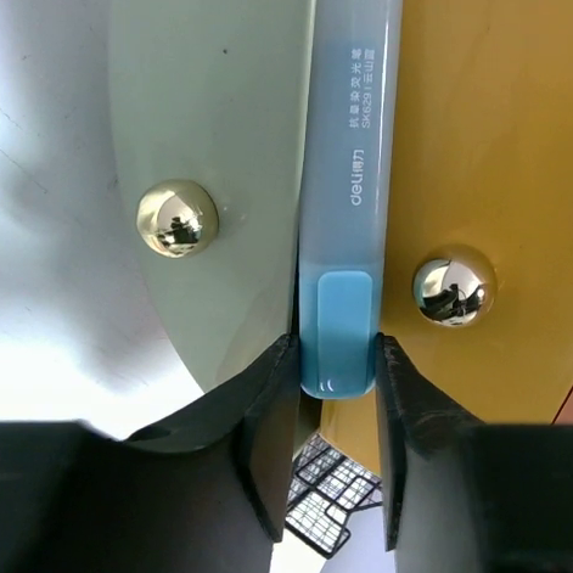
The camera is separated from the blue highlighter seen at (346, 228) by 12.2 cm.
The lateral shift required before the jaws line up with the blue highlighter seen at (346, 228) is 0.3 cm right.
